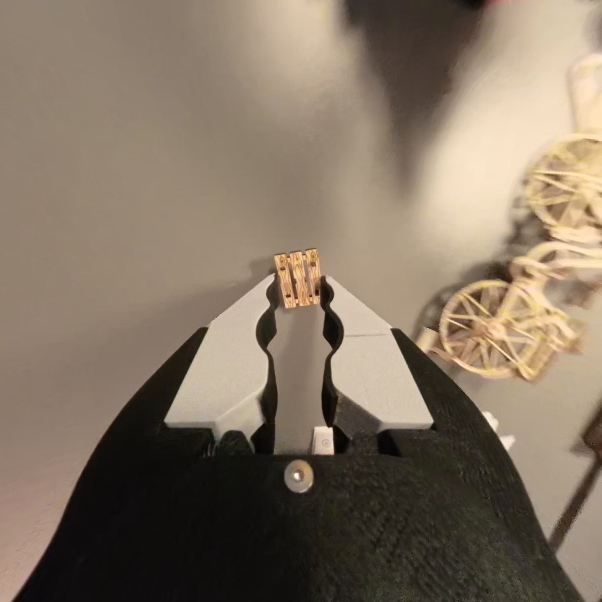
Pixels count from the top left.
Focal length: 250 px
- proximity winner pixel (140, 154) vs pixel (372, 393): pixel (372, 393)
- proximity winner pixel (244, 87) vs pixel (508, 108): pixel (244, 87)
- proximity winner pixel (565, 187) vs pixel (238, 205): pixel (238, 205)
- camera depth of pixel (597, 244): 177 mm
